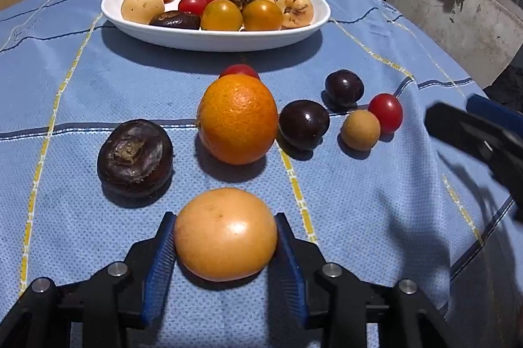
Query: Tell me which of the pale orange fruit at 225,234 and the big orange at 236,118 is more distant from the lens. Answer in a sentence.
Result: My answer is the big orange.
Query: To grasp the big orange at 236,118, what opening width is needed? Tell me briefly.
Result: Maybe 4.0 centimeters.
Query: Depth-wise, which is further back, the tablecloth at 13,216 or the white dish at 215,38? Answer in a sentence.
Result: I'd go with the white dish.
